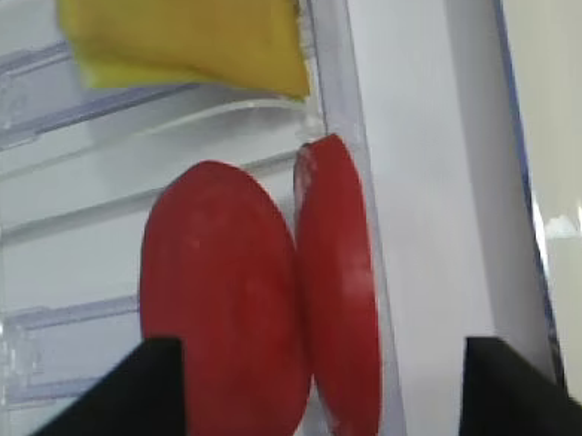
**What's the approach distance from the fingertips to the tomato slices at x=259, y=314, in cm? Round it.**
approx. 8 centimetres

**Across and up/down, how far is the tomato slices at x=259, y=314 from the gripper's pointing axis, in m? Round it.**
left by 0.02 metres and down by 0.03 metres

